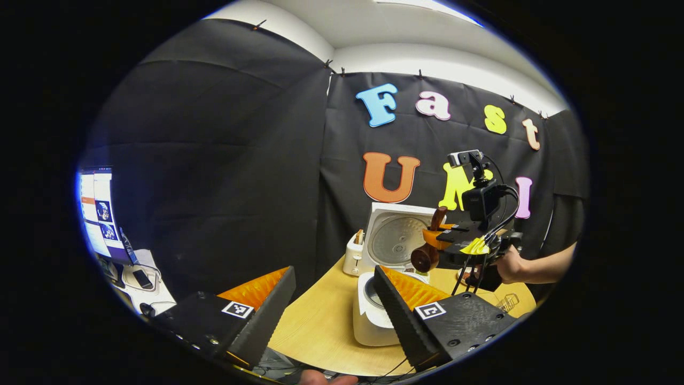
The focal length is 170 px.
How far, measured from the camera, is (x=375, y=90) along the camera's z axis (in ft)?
2.837

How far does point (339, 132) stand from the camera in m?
0.937

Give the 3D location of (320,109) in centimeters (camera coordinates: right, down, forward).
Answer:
(-12.0, -56.0, 87.1)

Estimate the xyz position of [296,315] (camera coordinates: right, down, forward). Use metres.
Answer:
(-0.128, 0.399, 0.364)

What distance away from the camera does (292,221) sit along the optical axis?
32.43 inches

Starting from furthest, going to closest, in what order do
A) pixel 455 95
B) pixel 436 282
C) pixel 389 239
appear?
pixel 455 95 → pixel 436 282 → pixel 389 239

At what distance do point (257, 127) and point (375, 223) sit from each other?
0.619m

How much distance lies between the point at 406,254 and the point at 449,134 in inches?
30.77

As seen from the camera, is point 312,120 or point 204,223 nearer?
point 204,223

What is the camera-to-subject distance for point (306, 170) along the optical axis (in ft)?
2.839

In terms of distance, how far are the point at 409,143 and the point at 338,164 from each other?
1.387 ft

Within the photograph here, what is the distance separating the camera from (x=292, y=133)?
753 mm

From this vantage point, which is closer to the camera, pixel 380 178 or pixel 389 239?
pixel 389 239

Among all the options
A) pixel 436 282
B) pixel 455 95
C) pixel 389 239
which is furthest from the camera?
pixel 455 95

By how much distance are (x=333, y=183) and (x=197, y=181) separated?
690mm

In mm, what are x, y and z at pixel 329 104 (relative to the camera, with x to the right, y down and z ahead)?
(-73, -649, 937)

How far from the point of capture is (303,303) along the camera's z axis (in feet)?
1.406

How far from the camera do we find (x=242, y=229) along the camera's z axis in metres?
0.612

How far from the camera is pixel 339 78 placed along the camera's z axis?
0.925m

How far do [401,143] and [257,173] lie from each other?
75.0cm

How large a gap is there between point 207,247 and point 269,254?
12.24 inches

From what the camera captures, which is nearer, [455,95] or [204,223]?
[204,223]

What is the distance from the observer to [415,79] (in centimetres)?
78.1
